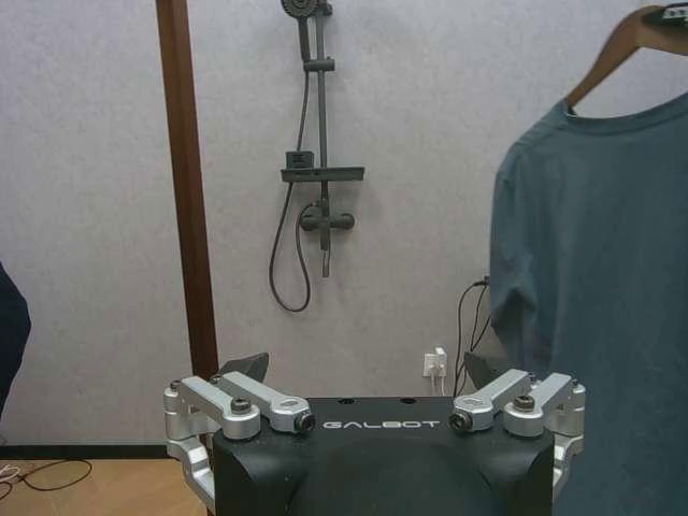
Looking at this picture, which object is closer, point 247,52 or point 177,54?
point 177,54

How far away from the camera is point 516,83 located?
56.90 inches

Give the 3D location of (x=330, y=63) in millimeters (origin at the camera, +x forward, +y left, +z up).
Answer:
(1397, 52, 663)

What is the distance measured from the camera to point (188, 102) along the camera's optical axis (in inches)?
30.13

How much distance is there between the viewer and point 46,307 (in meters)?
1.649

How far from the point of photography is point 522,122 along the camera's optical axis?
1462 mm

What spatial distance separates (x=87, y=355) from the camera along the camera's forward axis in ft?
5.482

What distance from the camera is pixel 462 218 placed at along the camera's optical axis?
152.4 centimetres

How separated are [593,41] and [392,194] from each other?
0.839m

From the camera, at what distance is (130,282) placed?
1.616 m

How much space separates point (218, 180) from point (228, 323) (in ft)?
1.766

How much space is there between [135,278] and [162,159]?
0.465 meters

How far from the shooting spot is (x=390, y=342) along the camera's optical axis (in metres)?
1.606

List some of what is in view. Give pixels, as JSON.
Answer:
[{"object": "garment", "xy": [602, 301]}]

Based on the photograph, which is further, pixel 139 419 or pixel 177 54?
pixel 139 419

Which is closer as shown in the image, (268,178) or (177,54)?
(177,54)

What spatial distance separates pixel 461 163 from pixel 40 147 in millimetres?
1544

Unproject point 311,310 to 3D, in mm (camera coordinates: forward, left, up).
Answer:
(1600, 132, -174)
